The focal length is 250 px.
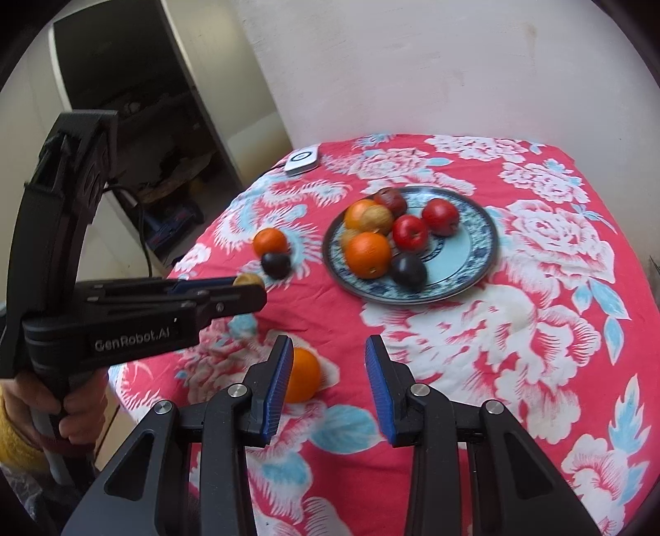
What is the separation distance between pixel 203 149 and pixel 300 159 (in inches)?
117.19

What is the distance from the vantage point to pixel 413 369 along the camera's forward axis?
0.136 meters

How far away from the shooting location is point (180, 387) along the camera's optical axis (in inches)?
6.74

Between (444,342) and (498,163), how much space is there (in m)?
0.286

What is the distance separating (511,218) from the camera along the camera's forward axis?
19.5 centimetres

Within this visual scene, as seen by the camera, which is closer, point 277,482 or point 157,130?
point 277,482

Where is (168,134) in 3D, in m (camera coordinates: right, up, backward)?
(-2.095, 1.854, -2.401)

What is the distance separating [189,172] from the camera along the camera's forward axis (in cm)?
233.8

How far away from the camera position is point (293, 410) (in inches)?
5.44

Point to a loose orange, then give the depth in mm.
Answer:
(303, 379), 130 mm

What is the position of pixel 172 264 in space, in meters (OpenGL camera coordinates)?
(-1.043, 0.083, -1.443)

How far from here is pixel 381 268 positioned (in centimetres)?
17.5

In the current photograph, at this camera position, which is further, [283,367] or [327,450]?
[327,450]

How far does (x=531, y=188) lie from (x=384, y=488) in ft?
1.056

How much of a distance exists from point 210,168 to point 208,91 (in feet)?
5.134

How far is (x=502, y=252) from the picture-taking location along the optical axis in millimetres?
169

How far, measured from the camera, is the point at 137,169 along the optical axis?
2.216 m

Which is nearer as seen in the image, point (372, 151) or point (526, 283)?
point (526, 283)
